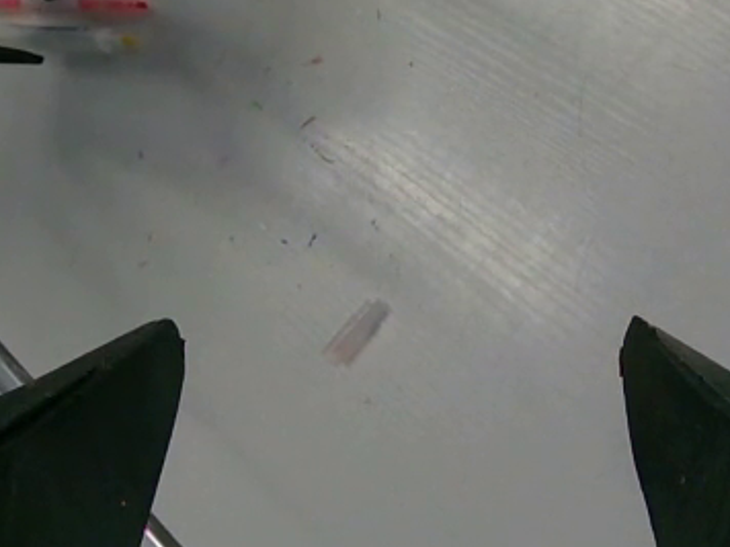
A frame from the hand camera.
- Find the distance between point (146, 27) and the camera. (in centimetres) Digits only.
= 41
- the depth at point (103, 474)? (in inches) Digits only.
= 5
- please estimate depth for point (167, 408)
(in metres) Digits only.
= 0.15
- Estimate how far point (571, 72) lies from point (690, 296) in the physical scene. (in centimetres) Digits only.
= 9
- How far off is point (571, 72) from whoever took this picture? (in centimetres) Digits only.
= 29
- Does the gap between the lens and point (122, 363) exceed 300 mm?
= nope
